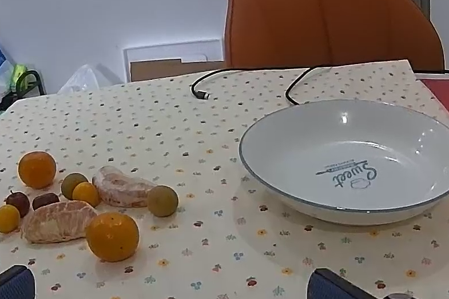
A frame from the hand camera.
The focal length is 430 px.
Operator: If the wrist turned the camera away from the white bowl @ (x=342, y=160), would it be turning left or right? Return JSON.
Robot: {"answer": "left"}
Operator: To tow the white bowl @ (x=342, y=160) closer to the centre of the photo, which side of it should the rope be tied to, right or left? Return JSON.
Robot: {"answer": "left"}
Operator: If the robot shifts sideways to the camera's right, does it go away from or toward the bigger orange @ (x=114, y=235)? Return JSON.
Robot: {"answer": "away from"}
